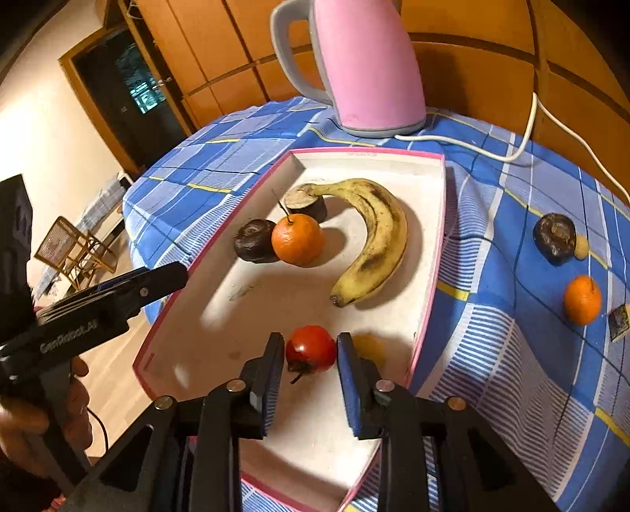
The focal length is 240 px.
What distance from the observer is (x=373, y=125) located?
0.279 metres

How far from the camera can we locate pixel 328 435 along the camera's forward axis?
118 millimetres

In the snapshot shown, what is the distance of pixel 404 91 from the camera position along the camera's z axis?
0.232m

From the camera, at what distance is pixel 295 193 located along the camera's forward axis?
0.215 metres

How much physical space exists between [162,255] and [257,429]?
0.281 meters

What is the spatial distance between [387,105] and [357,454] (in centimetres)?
36.1

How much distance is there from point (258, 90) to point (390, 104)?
604mm

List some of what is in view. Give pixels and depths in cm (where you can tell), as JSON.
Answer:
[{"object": "dark round fruit", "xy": [252, 240], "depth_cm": 19.6}, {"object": "blue checked cloth", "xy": [492, 315], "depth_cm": 11.3}, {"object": "pink-rimmed tray", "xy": [429, 276]}, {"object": "dark cut stub", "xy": [307, 201], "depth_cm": 20.3}]

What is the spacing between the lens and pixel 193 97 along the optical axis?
0.894 meters

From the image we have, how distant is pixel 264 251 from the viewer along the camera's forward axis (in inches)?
7.78

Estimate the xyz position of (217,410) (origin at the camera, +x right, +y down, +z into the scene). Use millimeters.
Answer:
(-28, 42, 62)

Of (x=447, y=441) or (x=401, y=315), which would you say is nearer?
(x=447, y=441)

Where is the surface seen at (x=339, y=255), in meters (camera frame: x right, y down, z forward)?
(0.023, -0.016, 0.192)

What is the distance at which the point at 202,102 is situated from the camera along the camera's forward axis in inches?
34.80

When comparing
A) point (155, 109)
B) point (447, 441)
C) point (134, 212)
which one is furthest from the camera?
point (155, 109)

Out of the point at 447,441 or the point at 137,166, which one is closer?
the point at 447,441

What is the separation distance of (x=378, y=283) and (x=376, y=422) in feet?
0.292

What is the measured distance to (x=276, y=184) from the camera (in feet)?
0.864
